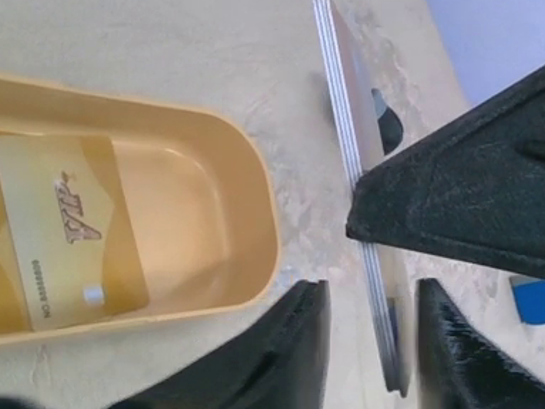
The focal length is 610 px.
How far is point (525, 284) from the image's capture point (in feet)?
1.874

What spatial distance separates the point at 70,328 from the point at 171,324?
75 mm

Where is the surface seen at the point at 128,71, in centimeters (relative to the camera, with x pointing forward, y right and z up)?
(34.9, -7.4, 7.1)

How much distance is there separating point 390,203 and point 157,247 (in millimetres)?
224

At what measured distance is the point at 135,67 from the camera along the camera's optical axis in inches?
13.89

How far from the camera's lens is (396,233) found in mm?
117

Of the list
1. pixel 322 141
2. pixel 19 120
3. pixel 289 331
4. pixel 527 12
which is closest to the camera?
pixel 289 331

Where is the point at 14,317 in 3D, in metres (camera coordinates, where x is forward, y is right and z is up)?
(0.272, -0.100, -0.045)

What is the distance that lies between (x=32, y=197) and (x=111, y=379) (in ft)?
0.288

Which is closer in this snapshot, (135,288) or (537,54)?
(135,288)

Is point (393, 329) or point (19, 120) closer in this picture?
point (393, 329)

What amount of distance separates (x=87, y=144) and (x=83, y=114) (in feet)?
0.065

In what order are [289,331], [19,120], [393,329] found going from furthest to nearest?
[19,120] > [393,329] > [289,331]

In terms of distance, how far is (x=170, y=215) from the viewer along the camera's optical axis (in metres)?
0.336

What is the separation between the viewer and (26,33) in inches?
12.47

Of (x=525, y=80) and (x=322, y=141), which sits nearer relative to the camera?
(x=525, y=80)

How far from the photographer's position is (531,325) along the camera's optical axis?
0.594 metres

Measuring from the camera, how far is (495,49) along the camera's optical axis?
2.017 feet

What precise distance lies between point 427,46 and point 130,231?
40.0 cm

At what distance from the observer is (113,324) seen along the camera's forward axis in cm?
27.1

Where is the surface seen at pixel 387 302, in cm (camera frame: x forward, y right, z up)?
(12.9, 2.5, -2.1)

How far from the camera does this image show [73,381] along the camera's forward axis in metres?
0.286

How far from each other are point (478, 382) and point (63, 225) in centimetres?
24.5
